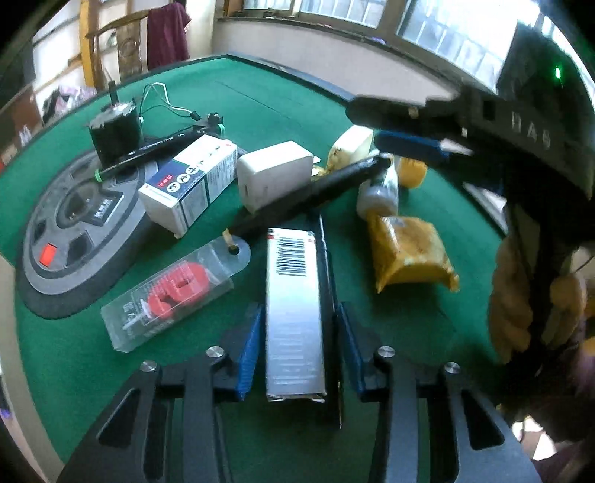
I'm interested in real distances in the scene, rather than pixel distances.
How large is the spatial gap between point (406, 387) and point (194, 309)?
11.8 cm

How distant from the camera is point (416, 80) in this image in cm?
65.1

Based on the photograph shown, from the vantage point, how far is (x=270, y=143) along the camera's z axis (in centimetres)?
22.3

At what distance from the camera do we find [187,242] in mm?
150

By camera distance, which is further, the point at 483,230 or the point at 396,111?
the point at 483,230

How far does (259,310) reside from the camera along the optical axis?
0.103 metres

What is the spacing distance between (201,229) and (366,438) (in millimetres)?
185

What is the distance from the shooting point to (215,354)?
7.1 cm

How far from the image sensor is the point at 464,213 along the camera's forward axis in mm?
236

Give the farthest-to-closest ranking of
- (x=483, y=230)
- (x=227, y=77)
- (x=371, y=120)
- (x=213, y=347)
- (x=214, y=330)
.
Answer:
(x=227, y=77), (x=483, y=230), (x=214, y=330), (x=371, y=120), (x=213, y=347)

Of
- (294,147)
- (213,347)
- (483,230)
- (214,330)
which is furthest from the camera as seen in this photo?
(483,230)

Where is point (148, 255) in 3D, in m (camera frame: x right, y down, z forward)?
(-0.108, 0.002, 0.139)

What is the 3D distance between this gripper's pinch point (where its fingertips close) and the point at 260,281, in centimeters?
3.3

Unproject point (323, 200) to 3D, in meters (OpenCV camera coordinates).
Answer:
(0.018, -0.037, 0.160)

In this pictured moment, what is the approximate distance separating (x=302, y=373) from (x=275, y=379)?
0.039 feet

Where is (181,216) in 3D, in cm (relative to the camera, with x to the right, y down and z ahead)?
(-7.9, -2.4, 13.8)

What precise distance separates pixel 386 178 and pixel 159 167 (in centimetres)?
20.6

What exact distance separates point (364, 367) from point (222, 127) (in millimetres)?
249

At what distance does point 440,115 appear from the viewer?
0.077 m

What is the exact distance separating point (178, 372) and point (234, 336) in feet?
0.091

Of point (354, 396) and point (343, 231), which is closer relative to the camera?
point (354, 396)

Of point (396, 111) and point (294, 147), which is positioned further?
point (294, 147)

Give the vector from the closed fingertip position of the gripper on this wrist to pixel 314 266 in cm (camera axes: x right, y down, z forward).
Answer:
(0.9, -2.8, -1.4)

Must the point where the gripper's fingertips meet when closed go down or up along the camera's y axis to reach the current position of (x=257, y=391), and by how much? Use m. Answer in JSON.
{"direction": "down", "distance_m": 0.045}

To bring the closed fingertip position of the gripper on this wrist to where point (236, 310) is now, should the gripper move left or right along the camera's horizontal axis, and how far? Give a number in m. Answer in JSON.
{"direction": "left", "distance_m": 0.038}

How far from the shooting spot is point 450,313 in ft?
0.526

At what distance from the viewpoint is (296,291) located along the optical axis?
0.352 feet
